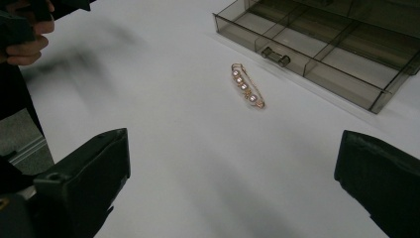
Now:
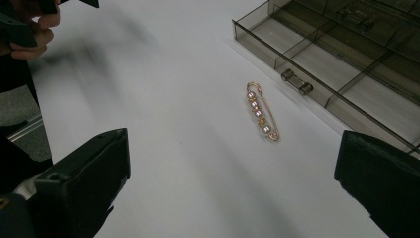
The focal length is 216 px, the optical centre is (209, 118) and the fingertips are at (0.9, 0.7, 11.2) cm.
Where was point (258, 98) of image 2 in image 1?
[242, 75]
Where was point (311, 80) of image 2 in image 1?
[288, 52]
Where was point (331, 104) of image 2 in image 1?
[308, 73]
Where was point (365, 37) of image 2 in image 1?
[329, 12]
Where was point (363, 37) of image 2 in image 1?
[327, 12]
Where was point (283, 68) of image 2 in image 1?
[262, 49]
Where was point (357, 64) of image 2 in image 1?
[326, 39]
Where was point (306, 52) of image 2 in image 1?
[282, 34]
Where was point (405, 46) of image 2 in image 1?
[367, 17]
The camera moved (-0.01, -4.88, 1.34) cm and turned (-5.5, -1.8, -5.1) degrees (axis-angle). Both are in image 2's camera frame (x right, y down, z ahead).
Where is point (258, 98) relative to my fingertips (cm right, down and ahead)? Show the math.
Same point in image 1: (242, 75)
Lens distortion: small
With the camera's turn undone = (242, 75) rotated by (5.5, 1.8, 5.1) degrees = (255, 56)
Disparity in y = 56 - 98 = -42 px
Pixels from centre = 56 - 118 = -62 px
Depth = (focal length * move down - pixels from centre * move ahead) / disparity = (216 * (-4.88) - (-62) * 1.34) / (-42) = (-1054.08 - (-83.08)) / (-42) = -971 / (-42) = 23.1 cm
Right of the camera = (x - centre x) * depth / focal length = (258 - 209) * 23.1 / 216 = 5.2 cm
Down from the camera = (y - centre y) * depth / focal length = (98 - 118) * 23.1 / 216 = -2.1 cm
Offset = (right, down, depth) - fingertips = (5.2, -2.1, 23.1) - (0.9, 0.7, 11.2) = (4.3, -2.8, 11.9) cm
If I closed now, would that point be between the fingertips? no
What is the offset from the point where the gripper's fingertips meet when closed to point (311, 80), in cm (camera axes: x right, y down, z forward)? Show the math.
Same point in image 1: (288, 52)
Lens distortion: small
With the camera's turn undone = (288, 52) rotated by (5.5, 1.8, 5.1) degrees = (305, 36)
Disparity in y = 36 - 80 = -44 px
Pixels from centre = 36 - 118 = -82 px
Depth = (focal length * move down - pixels from centre * move ahead) / disparity = (216 * (-4.88) - (-82) * 1.34) / (-44) = (-1054.08 - (-109.88)) / (-44) = -944.2 / (-44) = 21.5 cm
Right of the camera = (x - centre x) * depth / focal length = (311 - 209) * 21.5 / 216 = 10.2 cm
Down from the camera = (y - centre y) * depth / focal length = (80 - 118) * 21.5 / 216 = -3.8 cm
Offset = (right, down, depth) - fingertips = (10.2, -3.8, 21.5) - (0.9, 0.7, 11.2) = (9.3, -4.5, 10.3) cm
If I closed now, would that point be between the fingertips? no
